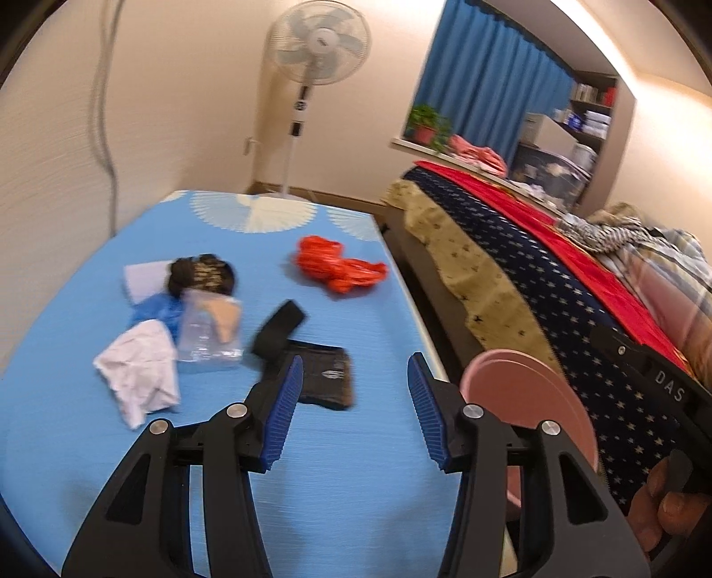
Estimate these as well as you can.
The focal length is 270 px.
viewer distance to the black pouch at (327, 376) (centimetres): 23.9
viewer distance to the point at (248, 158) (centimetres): 118.0
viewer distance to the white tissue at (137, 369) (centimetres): 15.8
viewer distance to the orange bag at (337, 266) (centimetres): 34.3
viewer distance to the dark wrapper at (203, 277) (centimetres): 26.1
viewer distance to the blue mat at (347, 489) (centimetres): 16.1
